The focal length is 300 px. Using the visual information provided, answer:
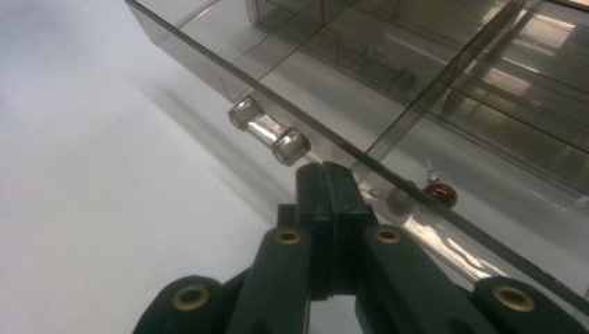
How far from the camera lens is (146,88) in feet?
0.662

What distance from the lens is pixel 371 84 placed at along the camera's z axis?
0.180 m

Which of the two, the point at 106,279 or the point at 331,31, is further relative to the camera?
the point at 331,31

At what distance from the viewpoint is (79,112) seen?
19.4cm

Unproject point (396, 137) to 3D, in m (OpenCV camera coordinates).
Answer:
(0.054, -0.016, 0.159)

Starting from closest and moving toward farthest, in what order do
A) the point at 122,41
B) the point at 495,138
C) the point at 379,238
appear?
the point at 379,238 < the point at 495,138 < the point at 122,41

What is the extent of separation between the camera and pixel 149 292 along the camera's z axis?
0.420 feet

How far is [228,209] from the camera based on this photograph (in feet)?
0.482

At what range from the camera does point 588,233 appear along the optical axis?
5.03 inches

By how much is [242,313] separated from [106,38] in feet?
0.885

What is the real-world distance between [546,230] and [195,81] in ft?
0.681

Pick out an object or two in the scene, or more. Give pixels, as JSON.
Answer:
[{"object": "glass fuse", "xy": [268, 128]}]

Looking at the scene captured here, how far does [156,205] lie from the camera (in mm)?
151

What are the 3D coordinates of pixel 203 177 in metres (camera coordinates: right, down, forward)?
(-0.047, 0.006, 0.159)

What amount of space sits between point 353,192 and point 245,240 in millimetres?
72

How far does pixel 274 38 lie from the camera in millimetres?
218

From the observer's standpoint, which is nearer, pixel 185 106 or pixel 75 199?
pixel 75 199

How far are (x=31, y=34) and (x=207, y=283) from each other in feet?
1.019
